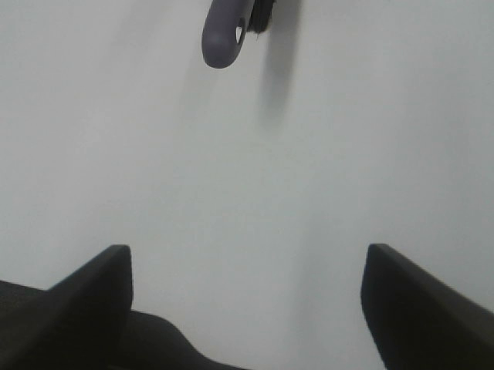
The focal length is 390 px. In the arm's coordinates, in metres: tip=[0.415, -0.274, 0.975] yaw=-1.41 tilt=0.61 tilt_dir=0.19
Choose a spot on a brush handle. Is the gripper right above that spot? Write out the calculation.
Brush handle: at (228, 15)
Going straight down, the gripper lands at: (246, 270)
Gap right in the image ≈ -0.011 m
Gap up in the image ≈ 0.174 m
Image right, in the arm's axes = (cos(yaw), sin(yaw)) = (cos(-1.41), sin(-1.41)) = (0.160, -0.987)
Image up, in the arm's axes = (-sin(yaw), cos(yaw)) = (0.987, 0.160)
Move = gap right × image right + gap up × image up = -0.011 × (0.160, -0.987) + 0.174 × (0.987, 0.160) = (0.170, 0.039) m
Target = tip + move = (0.415, -0.274) + (0.170, 0.039) = (0.585, -0.235) m
Distance to move = √(0.170² + 0.039²) = 0.174 m
Lined up (within 0.02 m)? 0.174 ≥ 0.02, so no
